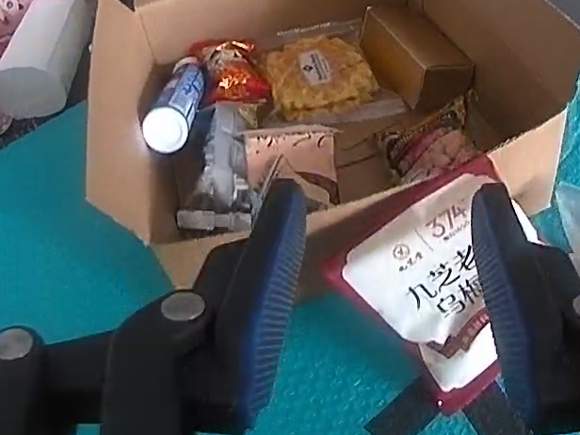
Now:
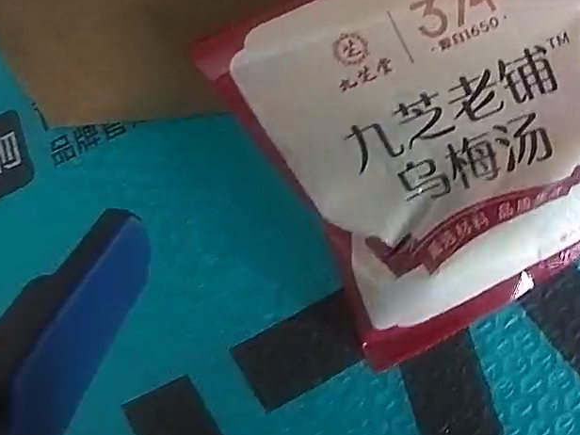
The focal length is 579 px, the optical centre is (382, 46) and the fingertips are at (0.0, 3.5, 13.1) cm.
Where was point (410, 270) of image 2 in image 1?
[454, 354]
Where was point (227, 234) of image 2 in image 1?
[342, 365]
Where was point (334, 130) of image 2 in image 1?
[401, 292]
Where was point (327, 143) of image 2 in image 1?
[398, 300]
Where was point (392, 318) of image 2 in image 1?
[451, 384]
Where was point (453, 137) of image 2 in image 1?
[460, 281]
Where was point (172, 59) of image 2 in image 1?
[306, 275]
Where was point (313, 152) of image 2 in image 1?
[392, 306]
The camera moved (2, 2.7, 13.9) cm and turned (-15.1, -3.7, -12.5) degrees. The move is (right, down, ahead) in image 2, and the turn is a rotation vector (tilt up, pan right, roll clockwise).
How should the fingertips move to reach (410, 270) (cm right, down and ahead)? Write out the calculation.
Match in image 1: (454, 354)
Lens distortion: too large to triangulate
Depth ≈ 14.7 cm
Right of the camera ≈ 0.7 cm
Down from the camera ≈ 6.0 cm
From the fingertips = (right, down, depth) - fingertips = (0.7, 6.0, 14.7) - (0.0, 3.5, 13.1) = (0.7, 2.5, 1.6) cm
Between the fingers? no
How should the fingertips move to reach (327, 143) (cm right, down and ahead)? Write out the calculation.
Match in image 1: (398, 300)
Lens distortion: large, but it has little effect on this depth
Corrected for the turn = (398, 300) rotated by (15.1, 3.7, 12.5) degrees = (397, 136)
Parallax in x = 397 - 327 = 70 px
Pixels from centre = 397 - 382 = 15 px
Depth = (focal length × move right - pixels from centre × move ahead) / parallax = (579 × 2 - 15 × 13.9) / 70 = (1158 - 208.5) / 70 = 949.5 / 70 = 13.6 cm
Right of the camera = (x - centre x) × depth / focal length = (327 - 382) × 13.6 / 579 = -1.3 cm
Down from the camera = (y - centre y) × depth / focal length = (143 - 46) × 13.6 / 579 = 2.3 cm
From the fingertips = (right, down, depth) - fingertips = (-1.3, 2.3, 13.6) - (0.0, 3.5, 13.1) = (-1.3, -1.2, 0.5) cm
Between the fingers? maybe
